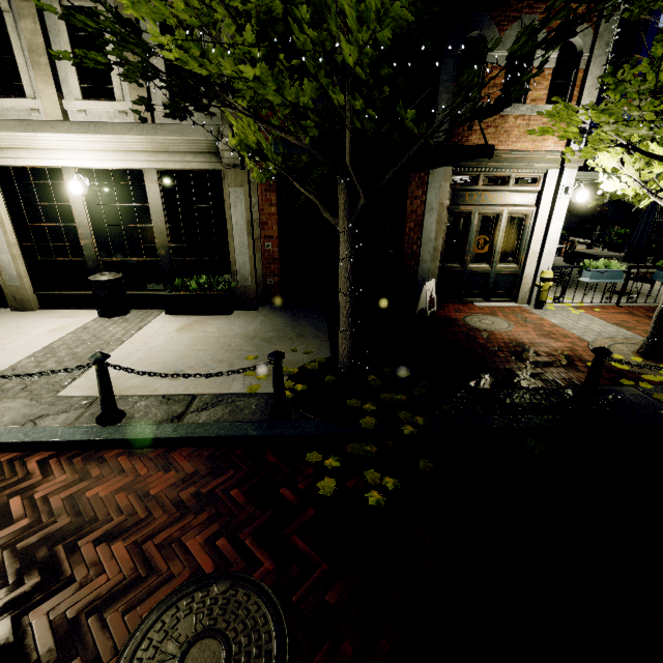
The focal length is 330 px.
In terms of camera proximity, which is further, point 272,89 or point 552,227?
point 552,227

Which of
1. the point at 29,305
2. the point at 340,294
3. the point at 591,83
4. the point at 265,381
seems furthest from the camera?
the point at 29,305

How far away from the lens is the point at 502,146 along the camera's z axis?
720cm

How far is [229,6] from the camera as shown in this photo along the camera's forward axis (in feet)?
9.44

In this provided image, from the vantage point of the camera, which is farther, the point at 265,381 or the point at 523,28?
the point at 265,381

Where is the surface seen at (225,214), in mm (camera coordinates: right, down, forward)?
(-2290, -2513, 7148)

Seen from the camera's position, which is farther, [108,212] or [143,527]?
[108,212]

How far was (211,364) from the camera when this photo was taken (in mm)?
5309

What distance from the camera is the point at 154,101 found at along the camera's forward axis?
6340 mm

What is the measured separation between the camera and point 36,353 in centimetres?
556

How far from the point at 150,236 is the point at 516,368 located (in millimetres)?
7663

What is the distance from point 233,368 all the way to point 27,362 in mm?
3313

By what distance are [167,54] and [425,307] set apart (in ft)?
23.1

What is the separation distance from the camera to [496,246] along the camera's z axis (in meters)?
8.13

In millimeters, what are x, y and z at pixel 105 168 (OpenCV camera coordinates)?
(-4566, -3292, 6688)

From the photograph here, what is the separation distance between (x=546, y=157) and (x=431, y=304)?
3.99m

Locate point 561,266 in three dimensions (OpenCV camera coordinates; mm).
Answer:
(5666, -1591, 8148)

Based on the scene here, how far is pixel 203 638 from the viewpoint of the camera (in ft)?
6.98

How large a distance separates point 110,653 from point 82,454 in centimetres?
218

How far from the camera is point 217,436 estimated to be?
371cm

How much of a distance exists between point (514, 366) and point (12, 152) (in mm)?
9936

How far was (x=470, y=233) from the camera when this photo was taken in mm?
7984

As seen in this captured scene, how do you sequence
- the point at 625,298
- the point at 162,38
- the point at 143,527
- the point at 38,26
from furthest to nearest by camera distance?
the point at 625,298 → the point at 38,26 → the point at 143,527 → the point at 162,38
